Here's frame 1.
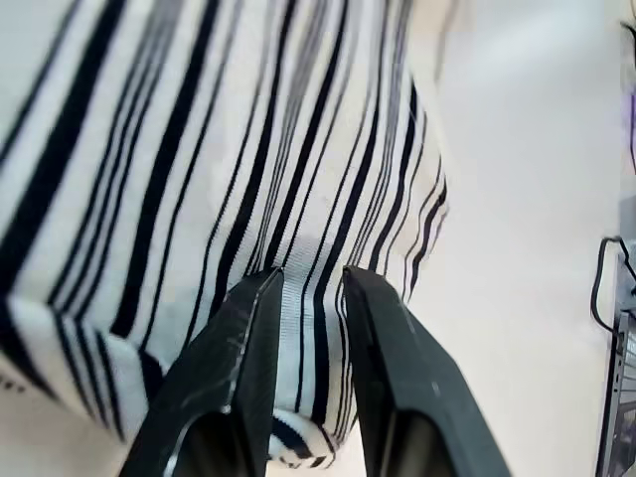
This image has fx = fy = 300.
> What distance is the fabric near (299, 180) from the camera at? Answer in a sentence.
I'd estimate 100 millimeters.
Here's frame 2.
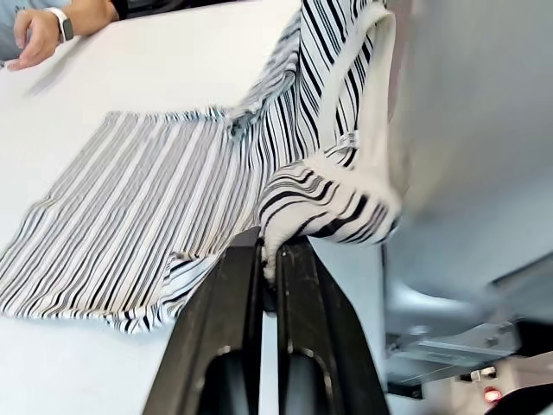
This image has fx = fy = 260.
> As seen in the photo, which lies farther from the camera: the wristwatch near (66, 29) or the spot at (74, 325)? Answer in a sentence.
The wristwatch near (66, 29) is deeper.
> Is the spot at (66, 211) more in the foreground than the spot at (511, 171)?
no
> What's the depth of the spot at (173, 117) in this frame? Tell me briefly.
Somewhere near 406 millimeters.
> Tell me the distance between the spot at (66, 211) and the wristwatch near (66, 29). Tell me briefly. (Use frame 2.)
Estimated: 543 millimeters.
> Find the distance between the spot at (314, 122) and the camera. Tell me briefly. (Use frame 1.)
Roughly 100 millimeters.
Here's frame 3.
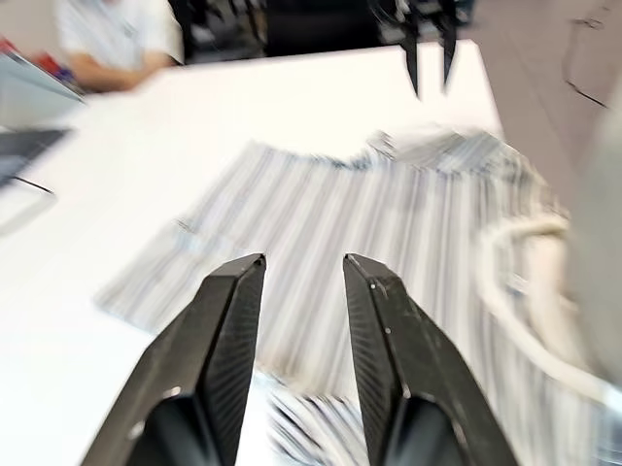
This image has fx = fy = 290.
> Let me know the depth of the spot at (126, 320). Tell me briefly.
285 millimeters, roughly.
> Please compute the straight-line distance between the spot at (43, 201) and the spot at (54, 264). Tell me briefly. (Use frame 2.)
approx 121 millimeters
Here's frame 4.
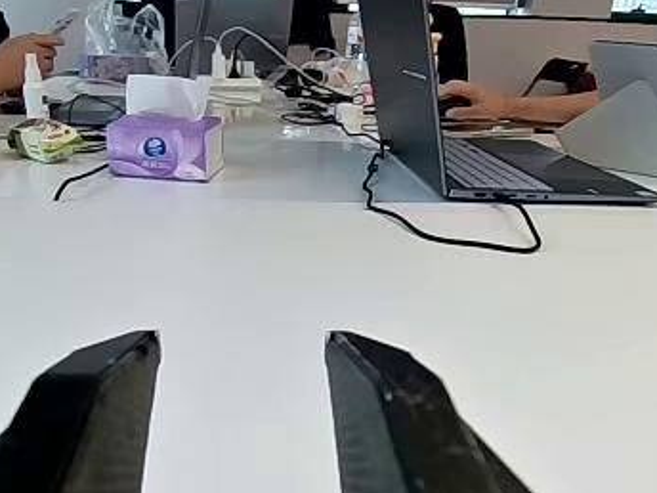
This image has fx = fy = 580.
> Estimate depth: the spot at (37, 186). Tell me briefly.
626 millimeters from the camera.
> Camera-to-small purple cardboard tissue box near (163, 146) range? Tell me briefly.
Estimated at 674 millimeters.
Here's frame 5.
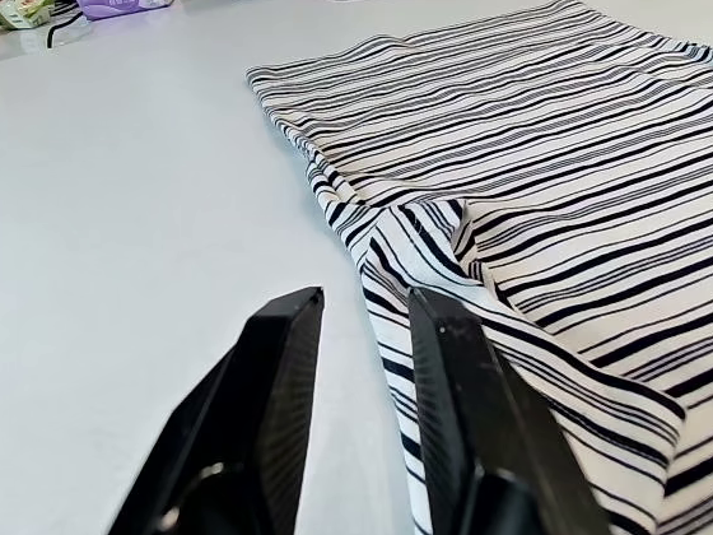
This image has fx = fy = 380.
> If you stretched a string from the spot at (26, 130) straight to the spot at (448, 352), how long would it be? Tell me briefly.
415 millimeters or so.
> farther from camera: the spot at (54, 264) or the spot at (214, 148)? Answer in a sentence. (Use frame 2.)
It's the spot at (214, 148).
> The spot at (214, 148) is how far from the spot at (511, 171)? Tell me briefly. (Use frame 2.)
Approximately 309 millimeters.
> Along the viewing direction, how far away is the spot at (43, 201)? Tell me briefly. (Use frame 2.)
335 millimeters or so.
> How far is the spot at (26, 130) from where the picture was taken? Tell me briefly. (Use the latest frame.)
Maybe 335 millimeters.
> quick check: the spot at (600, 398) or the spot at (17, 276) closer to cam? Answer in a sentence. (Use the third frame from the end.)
It looks like the spot at (600, 398) is nearer.
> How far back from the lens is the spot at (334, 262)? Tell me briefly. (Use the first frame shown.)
Approximately 109 millimeters.
